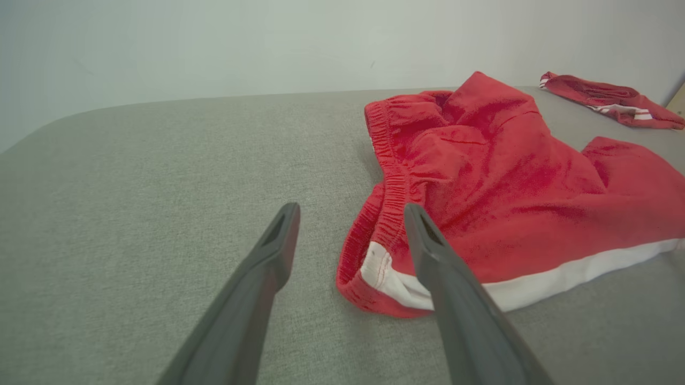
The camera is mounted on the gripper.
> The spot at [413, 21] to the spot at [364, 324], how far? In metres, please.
Estimated: 0.654 m.
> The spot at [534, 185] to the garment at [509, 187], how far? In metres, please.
Estimated: 0.026 m.
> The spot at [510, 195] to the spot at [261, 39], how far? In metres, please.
Estimated: 0.546 m.
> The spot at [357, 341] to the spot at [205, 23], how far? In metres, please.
Estimated: 0.604 m.
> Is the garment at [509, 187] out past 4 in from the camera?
yes
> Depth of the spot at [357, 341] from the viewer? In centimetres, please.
About 14.3 cm.
